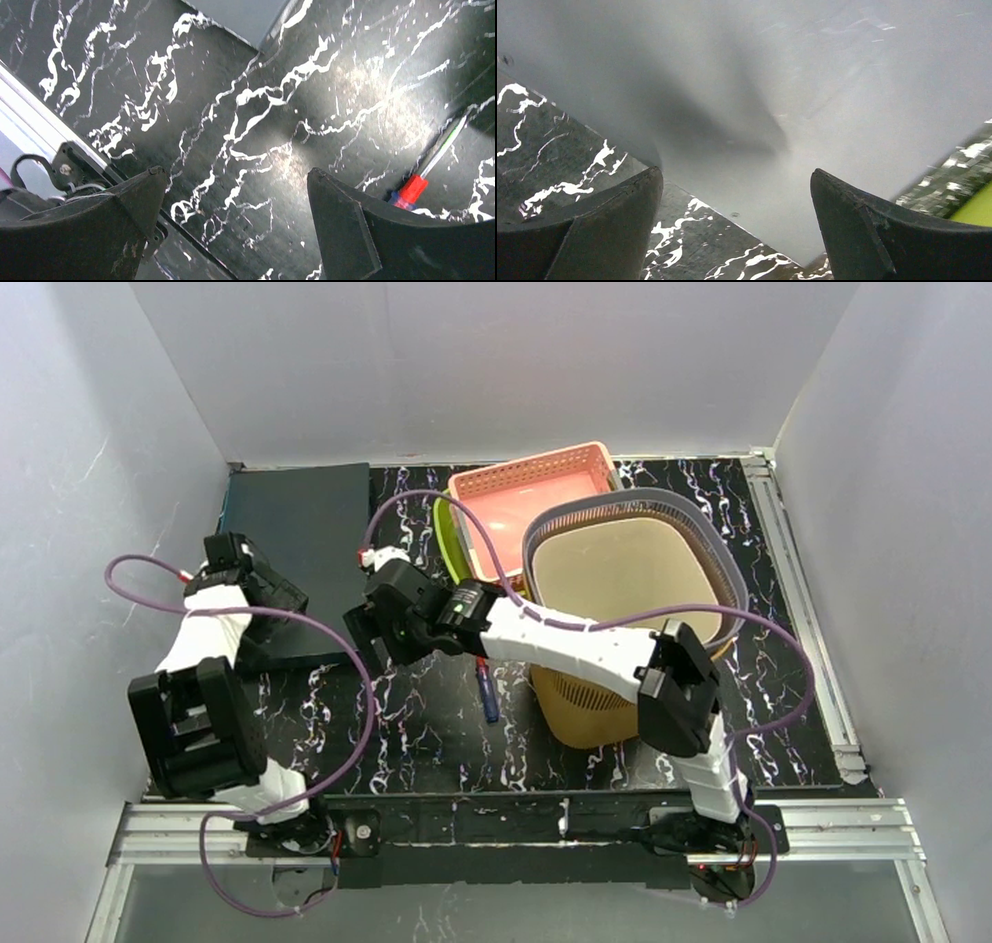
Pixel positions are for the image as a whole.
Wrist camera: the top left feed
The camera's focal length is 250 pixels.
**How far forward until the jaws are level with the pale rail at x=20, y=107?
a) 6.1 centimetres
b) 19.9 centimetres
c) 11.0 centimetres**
b) 19.9 centimetres

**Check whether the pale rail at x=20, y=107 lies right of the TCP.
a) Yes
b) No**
b) No

